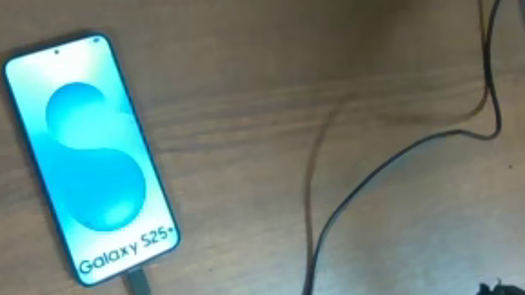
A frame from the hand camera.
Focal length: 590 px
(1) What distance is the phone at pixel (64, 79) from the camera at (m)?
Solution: 0.398 m
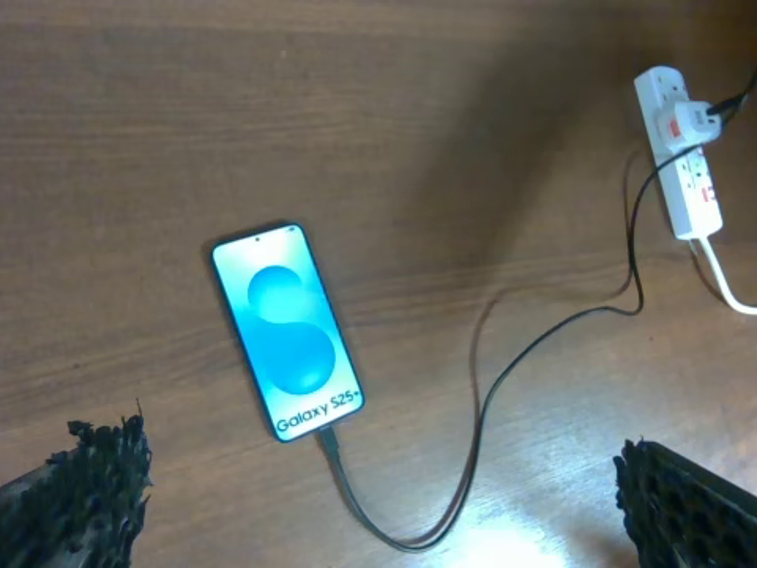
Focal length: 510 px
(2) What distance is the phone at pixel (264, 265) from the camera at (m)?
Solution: 0.398 m
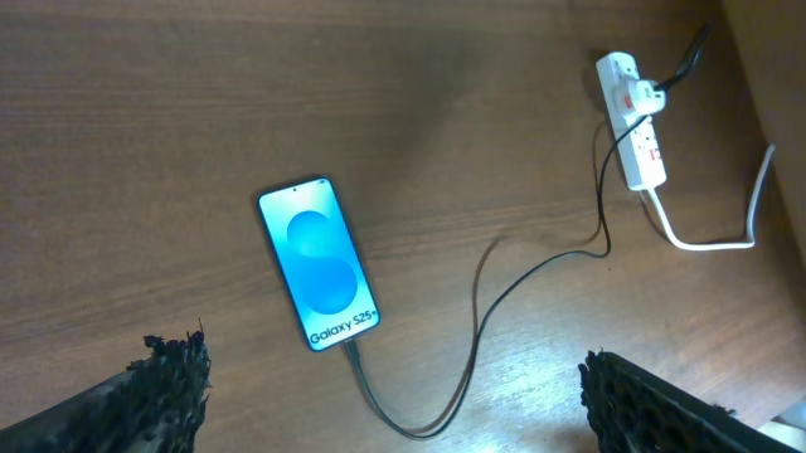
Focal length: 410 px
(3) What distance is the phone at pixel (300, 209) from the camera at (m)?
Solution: 0.397 m
